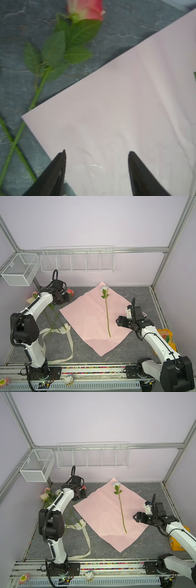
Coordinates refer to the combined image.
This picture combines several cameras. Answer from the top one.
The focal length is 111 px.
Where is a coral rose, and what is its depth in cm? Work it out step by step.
Location: (85, 10)
Edges: (67, 10), (104, 10)
Size in pixels = 104 - 67 = 37 px
True size: about 6.2 cm
Distance from the camera = focal length * true size / size in pixels = 111 * 6.2 / 37 = 18.6 cm
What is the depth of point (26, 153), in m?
0.202
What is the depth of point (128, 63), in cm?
24.1
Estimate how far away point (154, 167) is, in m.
0.259
